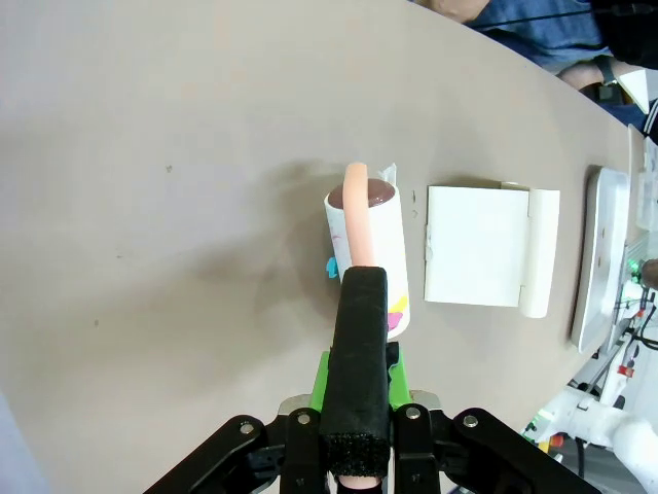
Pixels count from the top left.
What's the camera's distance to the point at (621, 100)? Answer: 88.5 inches
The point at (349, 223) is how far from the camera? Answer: 7.0 inches
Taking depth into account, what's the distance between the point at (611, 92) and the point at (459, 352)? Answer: 130.6 inches
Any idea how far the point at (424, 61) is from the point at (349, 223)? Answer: 7.7 inches
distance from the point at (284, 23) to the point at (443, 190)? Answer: 7.2 inches
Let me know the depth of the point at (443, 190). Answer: 11.8 inches
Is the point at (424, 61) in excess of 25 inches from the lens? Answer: No
